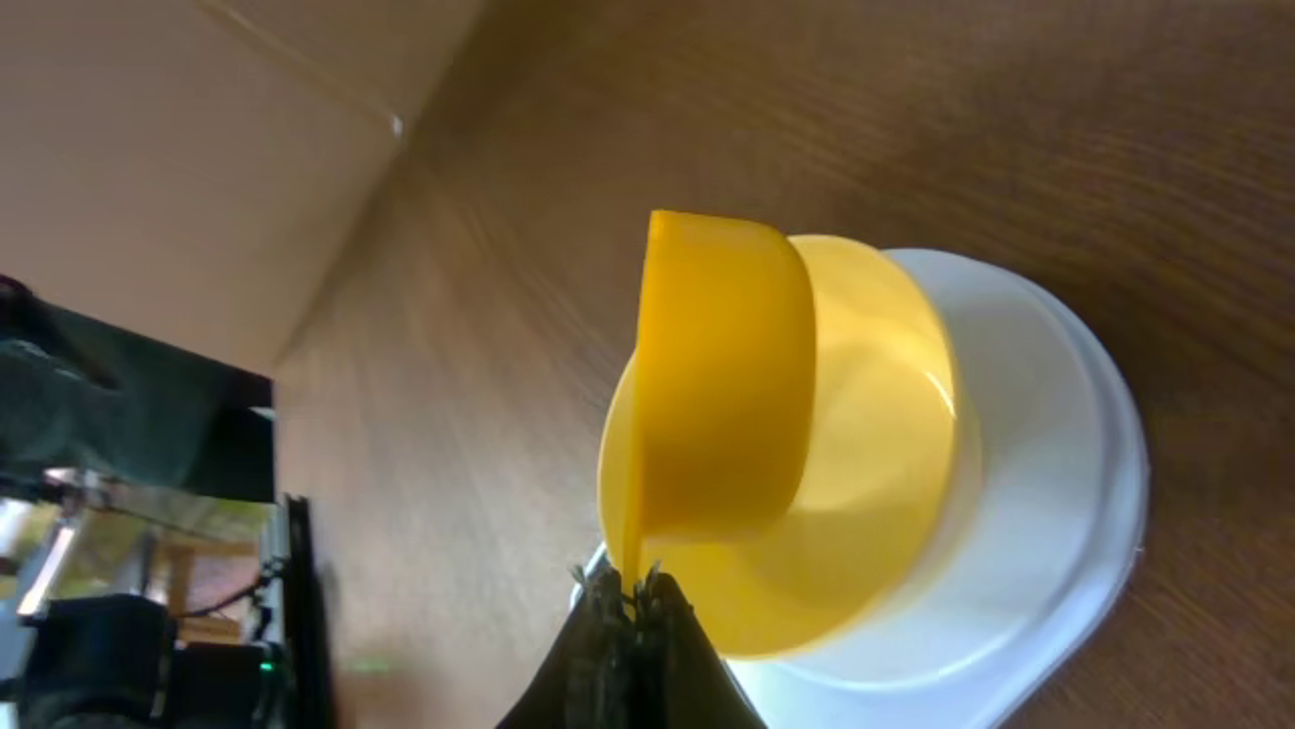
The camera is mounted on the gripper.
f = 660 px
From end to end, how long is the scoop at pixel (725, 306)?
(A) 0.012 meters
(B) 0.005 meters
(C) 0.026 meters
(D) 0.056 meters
(D)
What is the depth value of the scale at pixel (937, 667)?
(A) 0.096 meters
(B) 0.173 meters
(B)
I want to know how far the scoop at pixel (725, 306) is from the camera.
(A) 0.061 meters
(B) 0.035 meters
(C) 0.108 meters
(C)
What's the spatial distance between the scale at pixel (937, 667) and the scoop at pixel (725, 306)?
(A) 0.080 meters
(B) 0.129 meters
(B)
